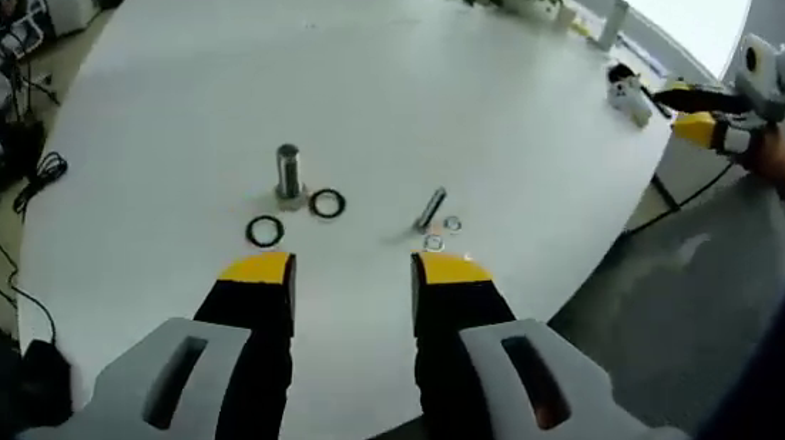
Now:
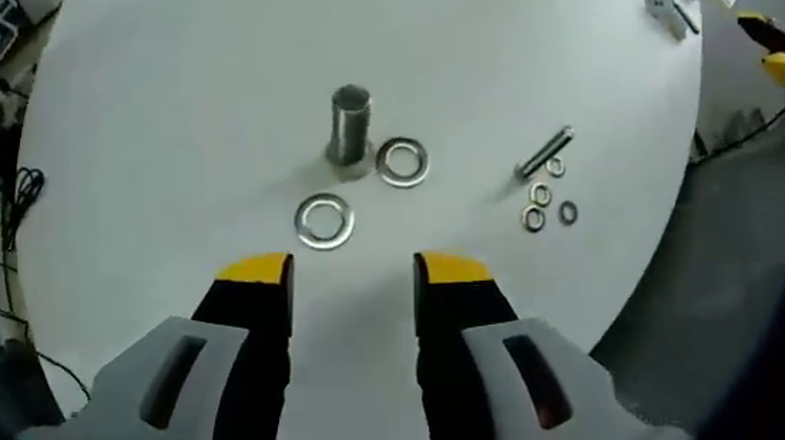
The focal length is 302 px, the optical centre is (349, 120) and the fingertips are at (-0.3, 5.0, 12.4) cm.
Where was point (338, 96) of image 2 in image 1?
[282, 150]
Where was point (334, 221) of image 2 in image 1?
[272, 234]
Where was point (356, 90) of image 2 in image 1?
[294, 147]
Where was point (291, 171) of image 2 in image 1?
[245, 198]
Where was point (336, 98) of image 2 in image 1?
[281, 152]
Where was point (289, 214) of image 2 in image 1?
[242, 225]
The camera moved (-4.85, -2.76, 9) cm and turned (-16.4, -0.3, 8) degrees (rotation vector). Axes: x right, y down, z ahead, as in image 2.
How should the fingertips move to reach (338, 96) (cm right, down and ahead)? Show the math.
Same point in image 1: (282, 150)
Lens distortion: small
Corrected for the turn = (282, 150) rotated by (16.4, 0.3, -8) degrees = (282, 72)
Parallax in x = 282 - 338 = -56 px
Pixels from centre = 282 - 349 = -67 px
Depth = (focal length · move right - pixels from centre · move ahead) / parallax = (302 · (-4.85) - (-67) · 9) / (-56) = (-1464.7 - (-603)) / (-56) = -861.7 / (-56) = 15.4 cm
Right of the camera = (x - centre x) · depth / focal length = (338 - 349) · 15.4 / 302 = -0.6 cm
Down from the camera = (y - centre y) · depth / focal length = (96 - 120) · 15.4 / 302 = -1.2 cm
Offset = (right, down, depth) - fingertips = (-0.6, -1.2, 15.4) - (-0.3, 5.0, 12.4) = (-0.3, -6.2, 3.0) cm
Between the fingers? no
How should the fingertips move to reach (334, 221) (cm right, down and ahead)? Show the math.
Same point in image 1: (272, 234)
Lens distortion: too large to triangulate
Depth by eye ≈ 17.8 cm
Right of the camera ≈ -0.9 cm
Down from the camera ≈ 6.2 cm
Offset = (right, down, depth) - fingertips = (-0.9, 6.2, 17.8) - (-0.3, 5.0, 12.4) = (-0.6, 1.2, 5.4) cm
Between the fingers? no
